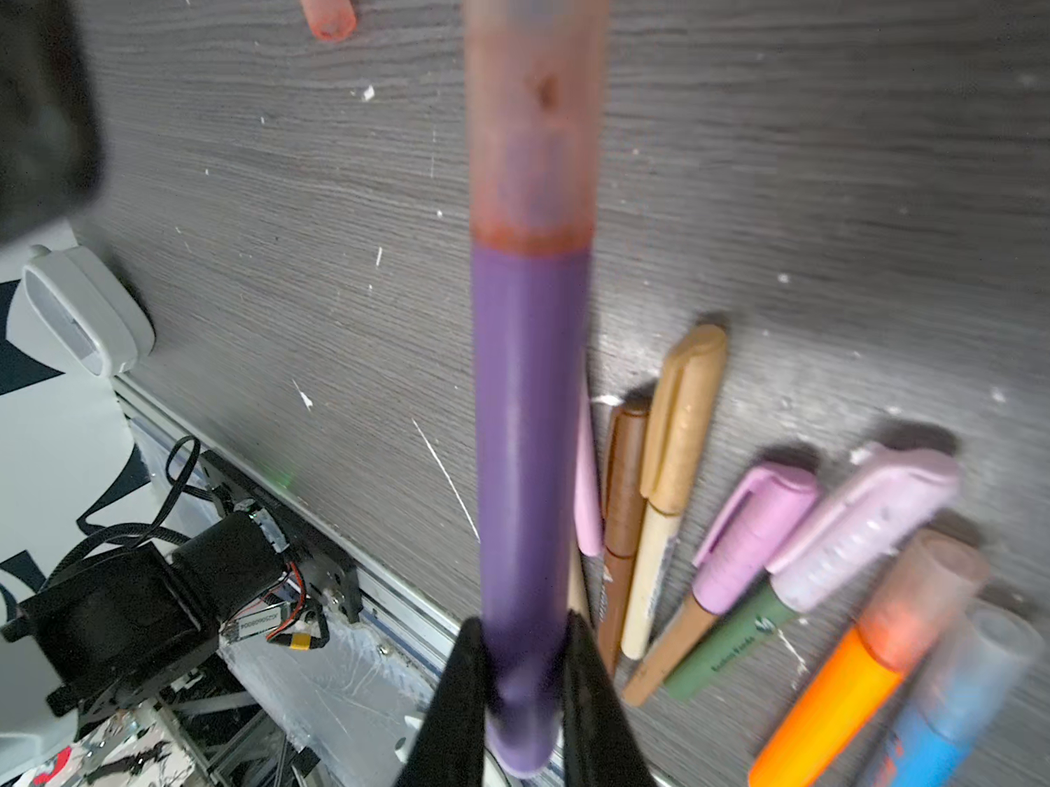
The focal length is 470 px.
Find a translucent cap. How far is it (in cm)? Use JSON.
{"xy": [938, 575], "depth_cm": 11.3}
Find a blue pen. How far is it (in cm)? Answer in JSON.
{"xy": [984, 657], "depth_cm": 11.4}
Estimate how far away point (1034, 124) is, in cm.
8.6
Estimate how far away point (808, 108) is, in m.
0.103
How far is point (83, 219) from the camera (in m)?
0.388
